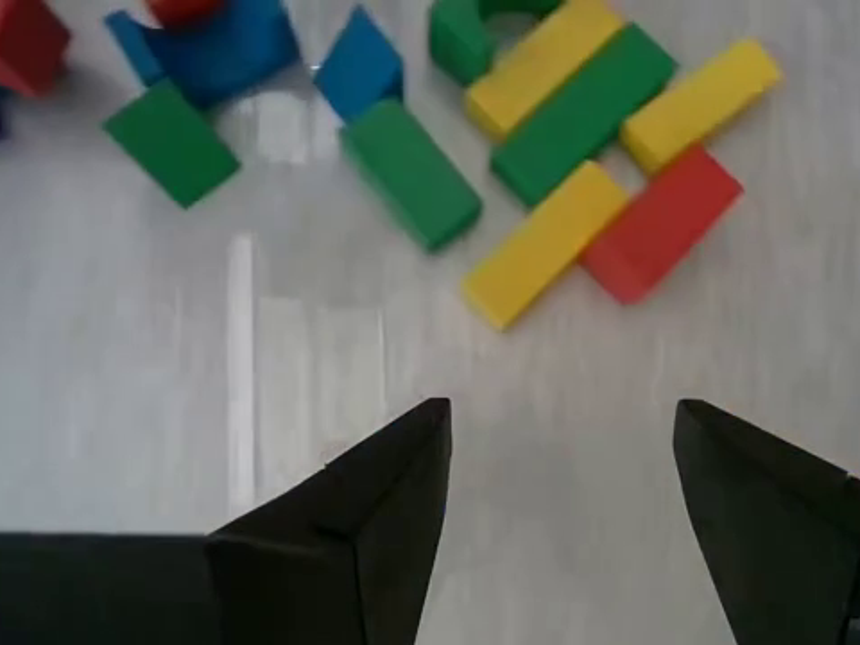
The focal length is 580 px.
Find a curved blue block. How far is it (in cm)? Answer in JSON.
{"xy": [221, 54], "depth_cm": 23.5}
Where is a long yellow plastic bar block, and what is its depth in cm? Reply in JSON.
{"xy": [570, 217], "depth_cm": 23.3}
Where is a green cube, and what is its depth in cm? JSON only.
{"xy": [160, 128], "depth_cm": 21.5}
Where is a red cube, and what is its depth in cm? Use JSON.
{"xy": [6, 38], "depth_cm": 19.6}
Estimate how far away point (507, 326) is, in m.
0.240
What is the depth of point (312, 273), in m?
0.235
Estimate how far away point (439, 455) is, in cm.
9.5
